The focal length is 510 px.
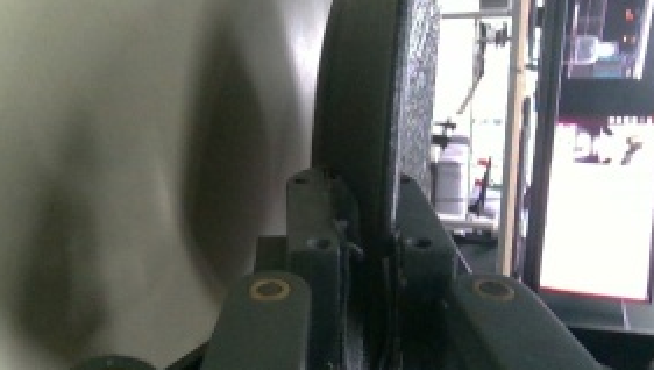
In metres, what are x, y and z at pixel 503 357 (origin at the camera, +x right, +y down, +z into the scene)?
(0.021, 0.021, 0.061)

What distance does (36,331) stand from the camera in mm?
111

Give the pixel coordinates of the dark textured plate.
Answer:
[382,77]

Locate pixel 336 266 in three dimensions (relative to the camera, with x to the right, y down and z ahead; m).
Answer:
(0.001, 0.013, 0.080)

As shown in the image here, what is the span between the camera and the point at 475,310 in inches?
2.74

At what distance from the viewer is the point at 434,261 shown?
0.082 meters

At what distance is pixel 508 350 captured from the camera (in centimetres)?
6.2

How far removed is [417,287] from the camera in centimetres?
8.2

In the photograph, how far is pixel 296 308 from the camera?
69 millimetres

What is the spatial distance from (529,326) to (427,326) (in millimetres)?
20

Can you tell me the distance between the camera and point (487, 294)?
0.073m

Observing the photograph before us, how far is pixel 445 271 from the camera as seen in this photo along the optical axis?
83mm
